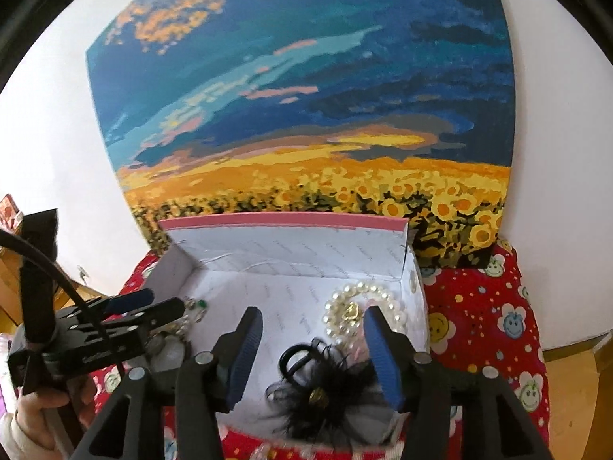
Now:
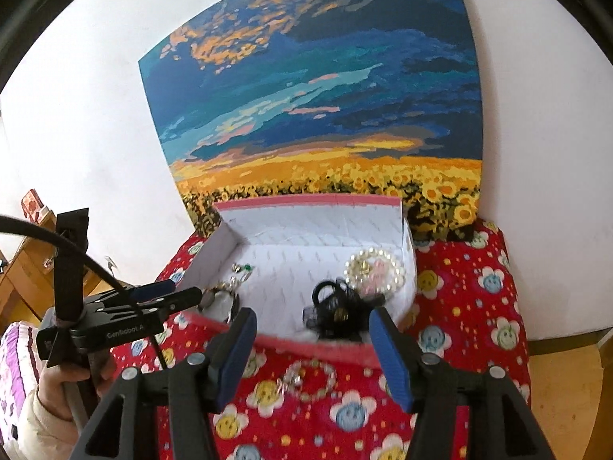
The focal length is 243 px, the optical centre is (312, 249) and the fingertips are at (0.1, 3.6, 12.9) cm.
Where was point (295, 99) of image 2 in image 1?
[256, 77]
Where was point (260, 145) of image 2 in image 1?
[210, 145]
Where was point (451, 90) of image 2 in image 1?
[478, 69]
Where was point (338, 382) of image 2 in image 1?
out of view
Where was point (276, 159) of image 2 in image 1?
[232, 162]
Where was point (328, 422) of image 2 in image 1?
out of view
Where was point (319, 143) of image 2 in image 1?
[288, 138]
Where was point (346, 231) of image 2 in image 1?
[327, 259]
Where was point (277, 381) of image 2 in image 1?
out of view
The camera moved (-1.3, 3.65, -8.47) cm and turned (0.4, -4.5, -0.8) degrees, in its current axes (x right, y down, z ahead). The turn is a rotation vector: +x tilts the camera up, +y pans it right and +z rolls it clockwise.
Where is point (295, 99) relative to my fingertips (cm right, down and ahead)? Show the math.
Same point in image 1: (256, 77)
Lens distortion: too large to triangulate
Depth by eye ≈ 25.6 cm
Right of the camera ≈ -2.0 cm
Down from the camera ≈ -18.5 cm
Offset = (right, down, depth) − fingertips = (-2.0, -18.5, 25.6) − (0.1, 3.6, 12.9) = (-2.1, -22.1, 12.7) cm
If I closed now, would that point be between the fingertips? no
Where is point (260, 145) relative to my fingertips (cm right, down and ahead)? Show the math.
Same point in image 1: (210, 145)
Lens distortion: too large to triangulate
Depth by eye ≈ 31.0 cm
Right of the camera ≈ -7.2 cm
Down from the camera ≈ -14.5 cm
Offset = (right, down, depth) − fingertips = (-7.2, -14.5, 31.0) − (0.1, 3.6, 12.9) = (-7.3, -18.1, 18.1) cm
If I closed now, would that point be between the fingertips? no
